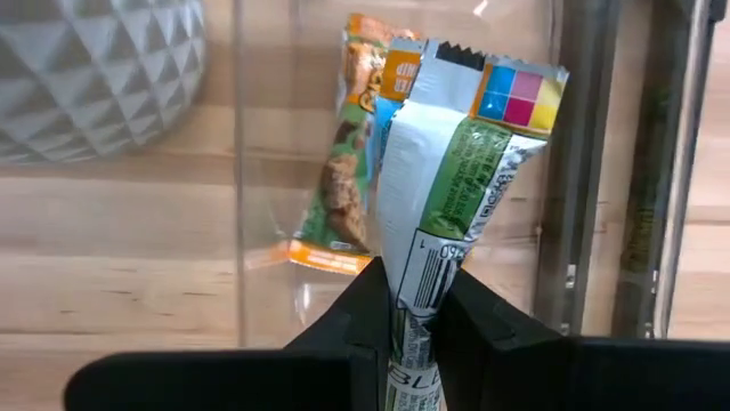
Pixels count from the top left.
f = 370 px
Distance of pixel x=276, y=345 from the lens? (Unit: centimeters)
Around 22.8 centimeters
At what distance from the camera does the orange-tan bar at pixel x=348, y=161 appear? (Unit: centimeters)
Around 18.8 centimeters
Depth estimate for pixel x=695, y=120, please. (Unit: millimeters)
Around 216 millimeters
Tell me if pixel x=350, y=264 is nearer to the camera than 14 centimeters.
No
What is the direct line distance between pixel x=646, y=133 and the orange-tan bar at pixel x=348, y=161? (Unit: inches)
Around 7.0 inches
